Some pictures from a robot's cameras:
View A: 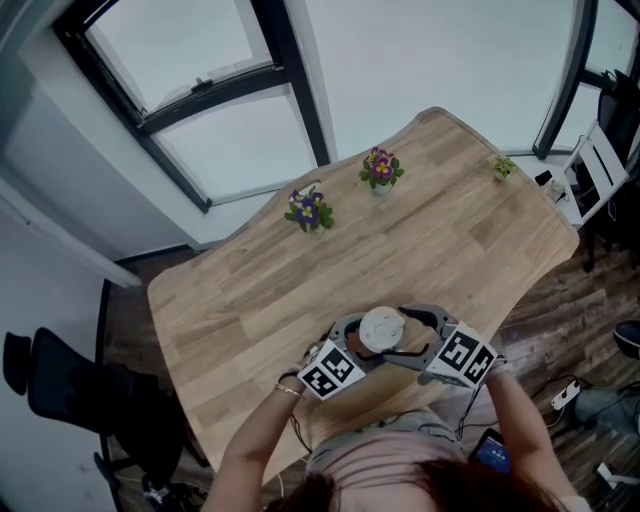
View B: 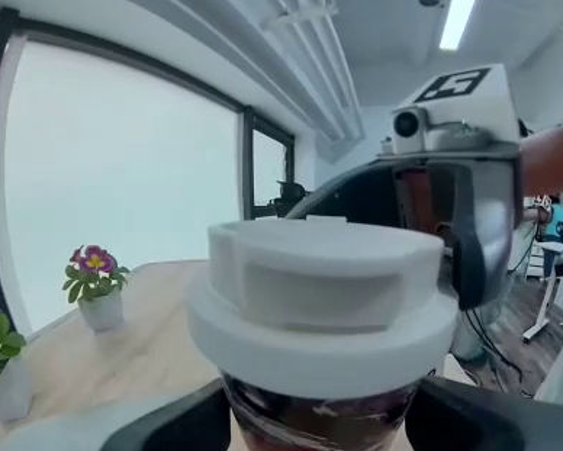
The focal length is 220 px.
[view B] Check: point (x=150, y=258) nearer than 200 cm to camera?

yes

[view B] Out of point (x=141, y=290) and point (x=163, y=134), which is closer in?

point (x=141, y=290)

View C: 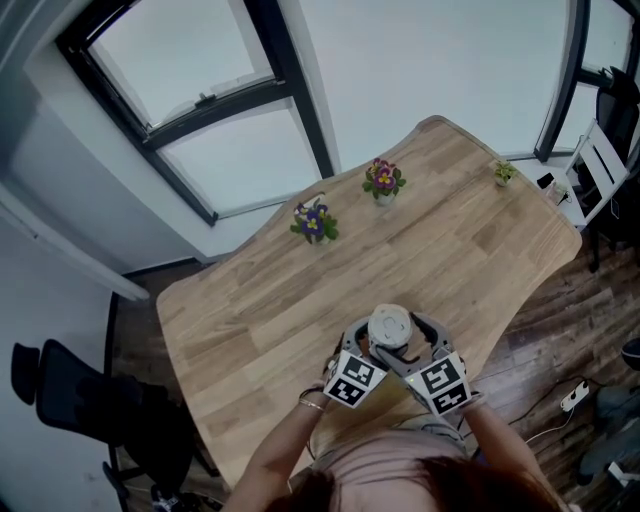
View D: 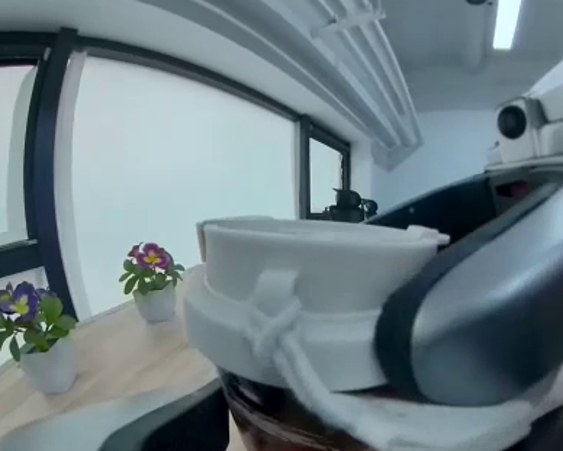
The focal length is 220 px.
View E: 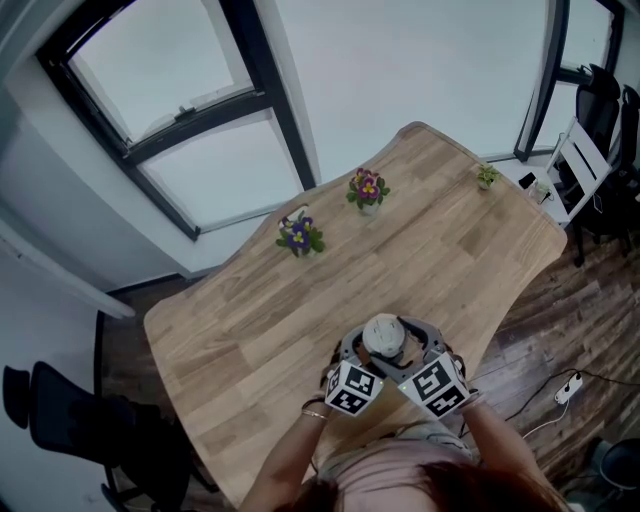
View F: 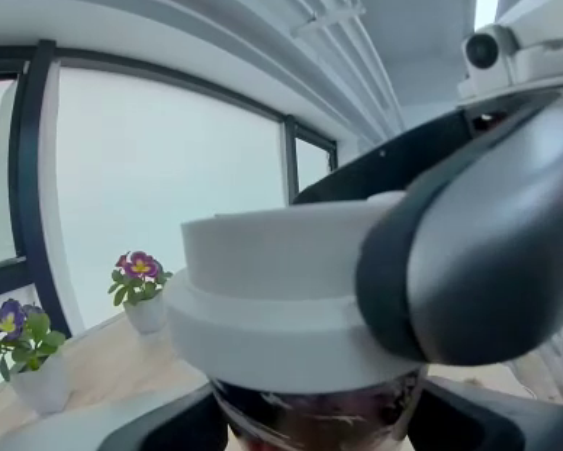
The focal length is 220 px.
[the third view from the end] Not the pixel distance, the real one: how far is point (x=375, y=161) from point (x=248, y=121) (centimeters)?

174.4

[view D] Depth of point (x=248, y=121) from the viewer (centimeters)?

150.1

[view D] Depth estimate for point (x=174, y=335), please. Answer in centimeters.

34.7

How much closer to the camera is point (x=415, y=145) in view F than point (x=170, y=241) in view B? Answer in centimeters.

119.5

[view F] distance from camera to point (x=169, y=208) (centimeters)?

113.8

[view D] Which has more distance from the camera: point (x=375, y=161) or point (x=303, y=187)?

point (x=375, y=161)

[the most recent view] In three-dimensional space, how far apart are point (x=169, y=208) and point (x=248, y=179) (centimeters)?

62.8

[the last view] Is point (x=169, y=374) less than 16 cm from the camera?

no

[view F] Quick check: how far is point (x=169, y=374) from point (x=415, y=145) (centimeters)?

36.6

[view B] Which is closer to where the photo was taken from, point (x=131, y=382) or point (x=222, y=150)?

point (x=131, y=382)

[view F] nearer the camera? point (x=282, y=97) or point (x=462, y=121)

point (x=462, y=121)

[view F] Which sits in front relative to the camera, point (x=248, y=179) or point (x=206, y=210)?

point (x=206, y=210)

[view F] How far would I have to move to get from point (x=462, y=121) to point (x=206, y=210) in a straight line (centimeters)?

134.9

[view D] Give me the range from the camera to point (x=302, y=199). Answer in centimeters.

189.8

